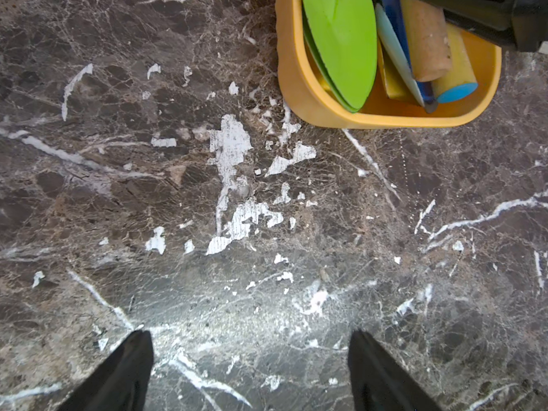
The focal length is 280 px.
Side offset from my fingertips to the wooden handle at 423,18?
11.4 centimetres right.
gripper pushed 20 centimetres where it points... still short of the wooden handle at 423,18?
No.
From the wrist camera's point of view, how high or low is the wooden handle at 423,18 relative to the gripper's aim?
9.8 centimetres up.
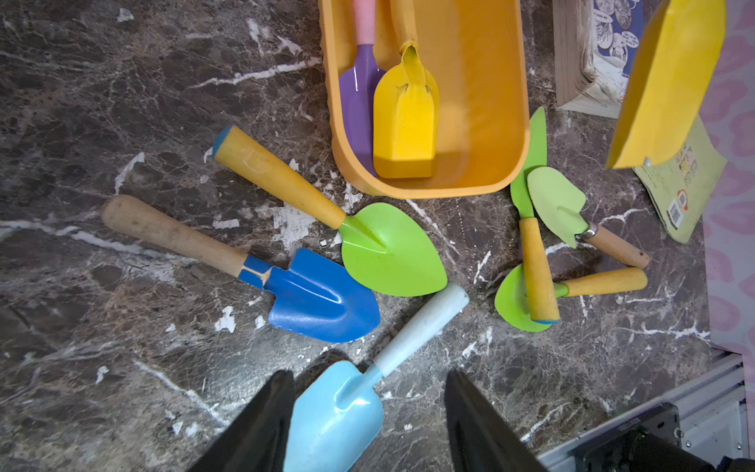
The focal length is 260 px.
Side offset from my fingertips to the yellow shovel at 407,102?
3.1 centimetres right.
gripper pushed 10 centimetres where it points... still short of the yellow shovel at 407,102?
Yes.
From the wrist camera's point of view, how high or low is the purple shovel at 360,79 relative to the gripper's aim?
9.7 centimetres up.
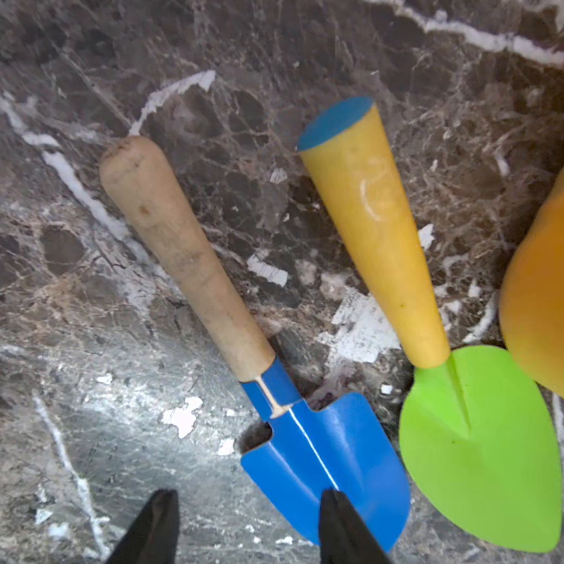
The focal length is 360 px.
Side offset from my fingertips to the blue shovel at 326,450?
3.3 centimetres right.
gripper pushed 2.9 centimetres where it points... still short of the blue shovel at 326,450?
Yes.
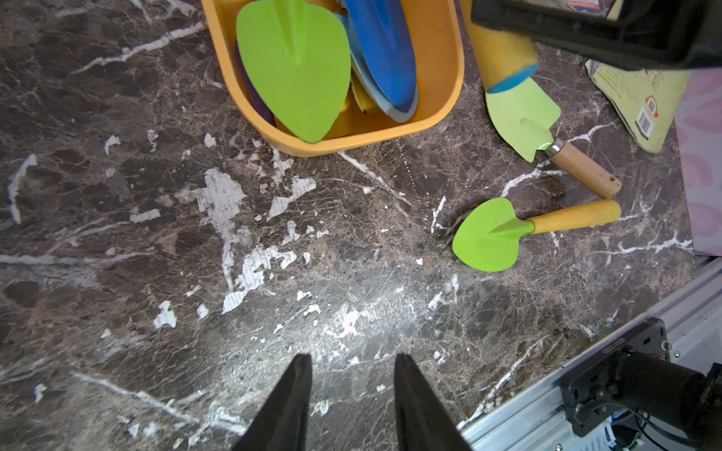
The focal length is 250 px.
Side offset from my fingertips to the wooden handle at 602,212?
27.8 centimetres right.
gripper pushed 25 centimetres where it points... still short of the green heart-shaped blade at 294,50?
No.
